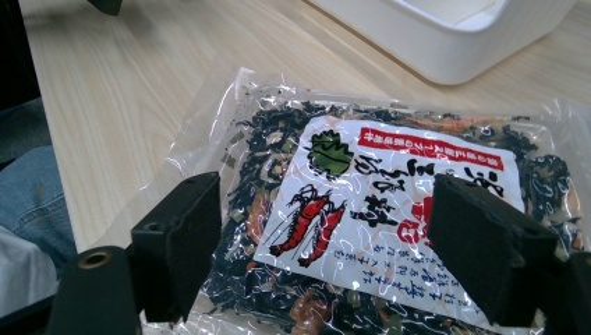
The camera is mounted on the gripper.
- What depth would a depth sensor at the camera report for the spot at (293, 14)?
- Approximately 11.8 inches
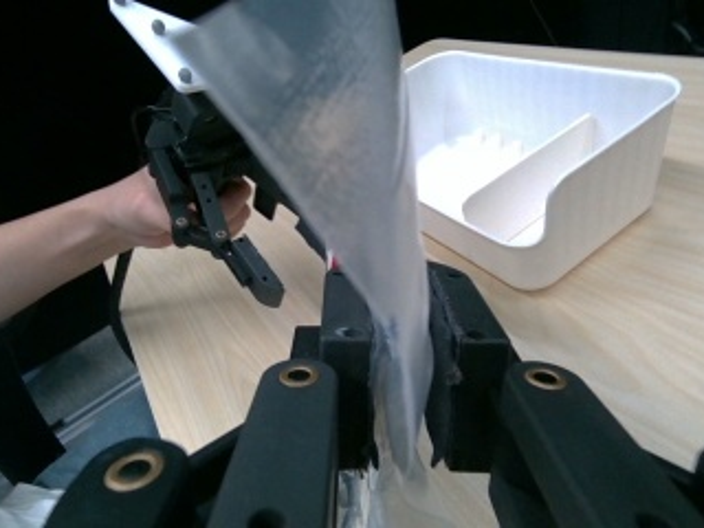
- What depth would a depth sensor at the camera report for the spot at (353, 331)?
- Approximately 3.1 inches
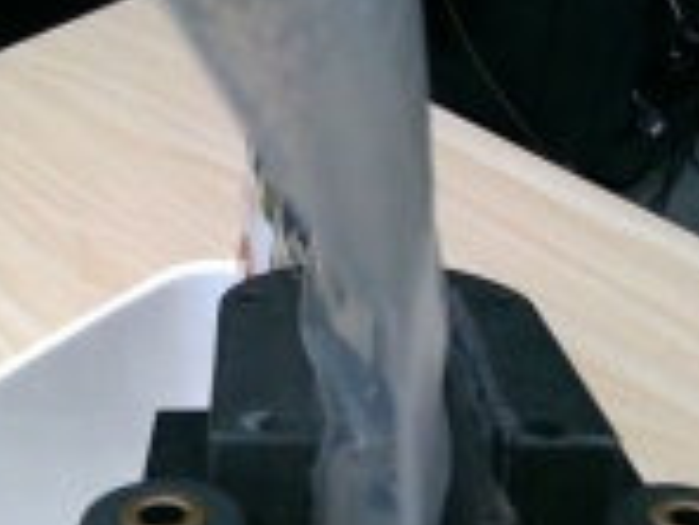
- What depth would a depth sensor at the camera report for the spot at (668, 44)?
- Approximately 58.0 inches
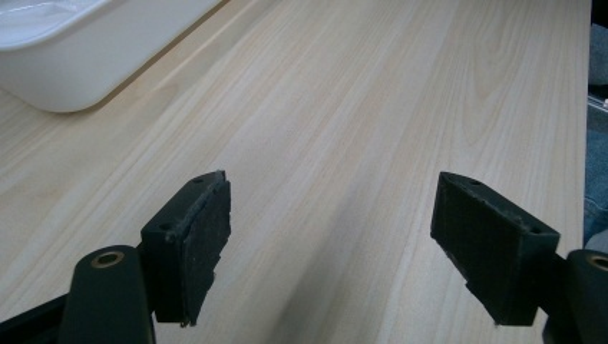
- What depth would a depth sensor at the camera report for the spot at (425, 182)?
- Approximately 6.6 inches
